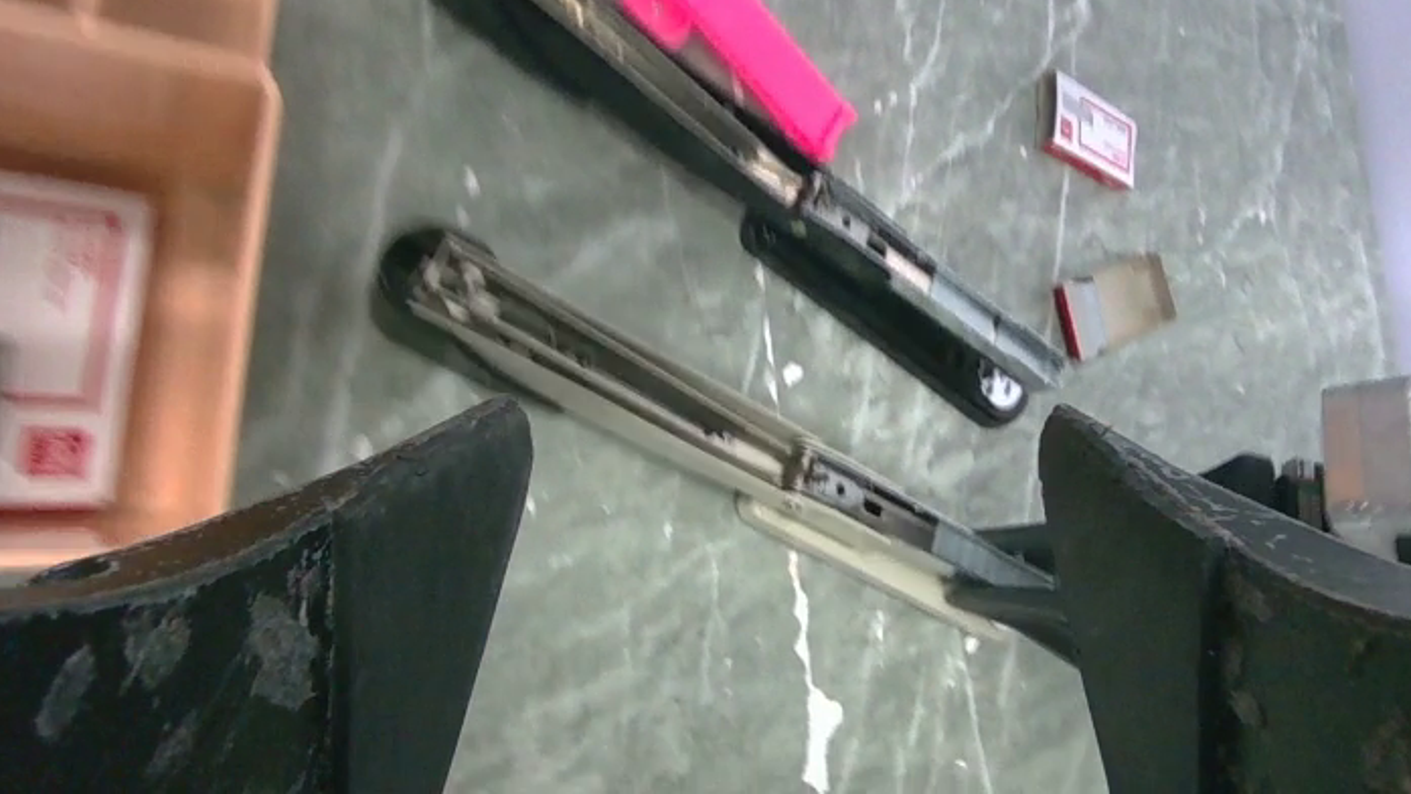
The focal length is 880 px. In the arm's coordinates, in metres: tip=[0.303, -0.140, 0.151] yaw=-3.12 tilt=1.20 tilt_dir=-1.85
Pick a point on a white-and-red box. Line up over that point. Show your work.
White-and-red box: pixel (51, 231)
Going straight down, the gripper lands at: (506, 449)
Gap right in the image ≈ -0.108 m
Gap up in the image ≈ 0.040 m
Image right, in the arm's axes = (cos(yaw), sin(yaw)) = (cos(-3.12), sin(-3.12)) = (-1.000, -0.022)
Image up, in the arm's axes = (-sin(yaw), cos(yaw)) = (0.022, -1.000)
Move = gap right * image right + gap up * image up = -0.108 * (-1.000, -0.022) + 0.040 * (0.022, -1.000) = (0.109, -0.038) m
New position = tip + move = (0.303, -0.140) + (0.109, -0.038) = (0.412, -0.178) m
Distance to move = sqrt(0.109^2 + (-0.038)^2) = 0.115 m
Lined up already (within 0.02 m)? 0.115 >= 0.02, so no
